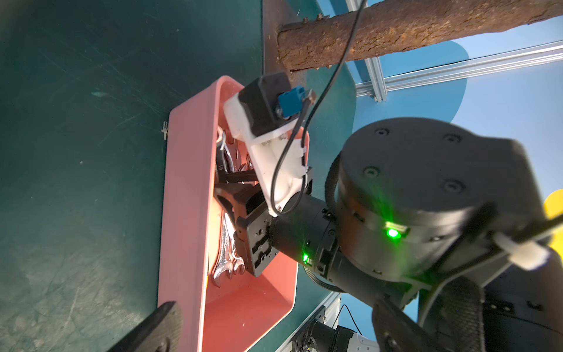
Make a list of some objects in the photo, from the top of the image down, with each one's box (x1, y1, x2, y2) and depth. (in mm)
1. brown wooden log: [278, 0, 563, 70]; 229 mm
2. pink plastic bin: [158, 76, 298, 352]; 234 mm

